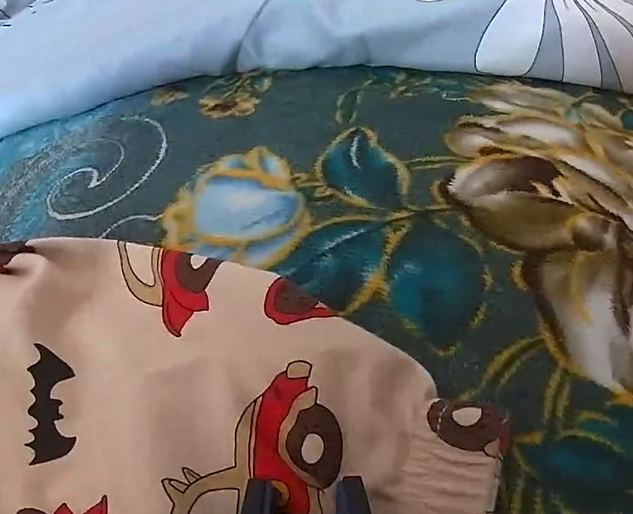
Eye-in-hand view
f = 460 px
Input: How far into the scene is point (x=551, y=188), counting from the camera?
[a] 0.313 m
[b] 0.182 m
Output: b
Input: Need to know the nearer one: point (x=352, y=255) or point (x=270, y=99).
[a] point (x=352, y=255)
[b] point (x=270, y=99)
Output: a
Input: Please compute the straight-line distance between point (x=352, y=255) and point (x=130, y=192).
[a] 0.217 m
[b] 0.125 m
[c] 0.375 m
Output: b
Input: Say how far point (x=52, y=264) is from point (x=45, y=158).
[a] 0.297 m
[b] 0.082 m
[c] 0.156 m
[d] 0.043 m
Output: c
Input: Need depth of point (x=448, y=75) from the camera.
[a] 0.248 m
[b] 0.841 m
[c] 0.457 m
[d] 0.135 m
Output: a
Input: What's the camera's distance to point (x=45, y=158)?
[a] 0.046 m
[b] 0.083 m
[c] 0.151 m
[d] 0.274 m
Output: d
